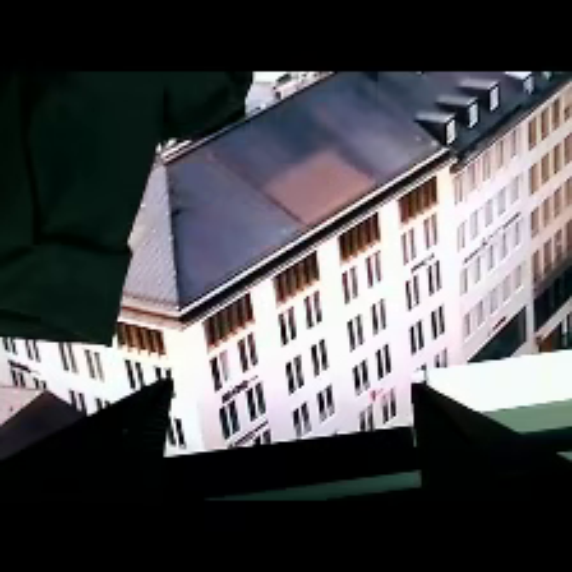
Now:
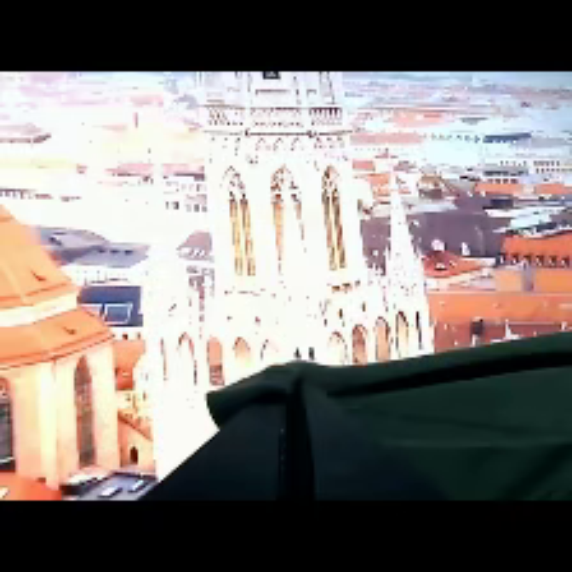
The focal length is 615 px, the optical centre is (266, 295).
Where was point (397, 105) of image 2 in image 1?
out of view
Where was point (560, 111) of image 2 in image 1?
out of view
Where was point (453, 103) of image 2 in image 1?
out of view
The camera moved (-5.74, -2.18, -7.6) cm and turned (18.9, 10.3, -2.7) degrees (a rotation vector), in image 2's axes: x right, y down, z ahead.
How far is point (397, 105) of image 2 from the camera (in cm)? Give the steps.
Match in image 1: out of view, so can't triangulate
Estimated depth ≈ 53.7 cm
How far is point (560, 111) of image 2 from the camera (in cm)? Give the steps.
Match in image 1: out of view, so can't triangulate
Estimated depth ≈ 57.2 cm
